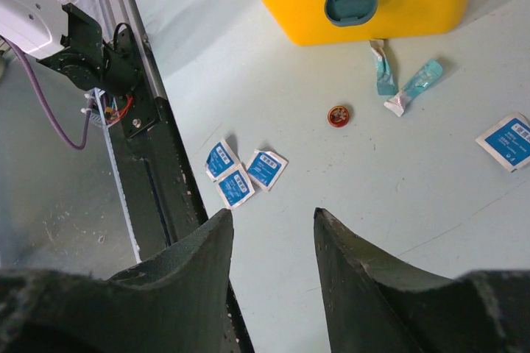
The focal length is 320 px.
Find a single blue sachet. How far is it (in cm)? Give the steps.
Position in the image: (510, 141)
Edge pixels: (496, 124), (526, 164)
Size in pixels = √((526 − 496)² + (164 − 124)²) = 50 px
Real size ≈ 4.9 cm
Distance = focal length × real size ÷ size in pixels = 320 × 4.9 ÷ 50 = 31.4 cm
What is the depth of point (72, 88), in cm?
60.6
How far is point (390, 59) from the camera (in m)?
0.38
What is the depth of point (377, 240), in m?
0.36
